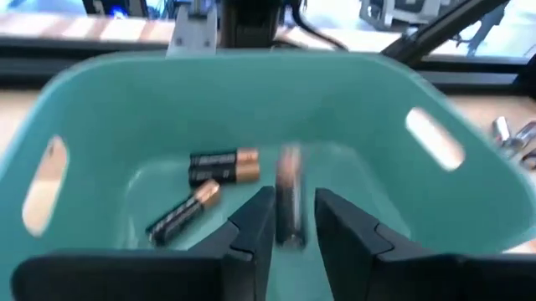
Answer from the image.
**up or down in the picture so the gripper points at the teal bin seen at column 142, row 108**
up

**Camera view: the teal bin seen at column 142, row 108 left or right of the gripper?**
left

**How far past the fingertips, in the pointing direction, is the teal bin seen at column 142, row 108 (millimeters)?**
70 millimeters

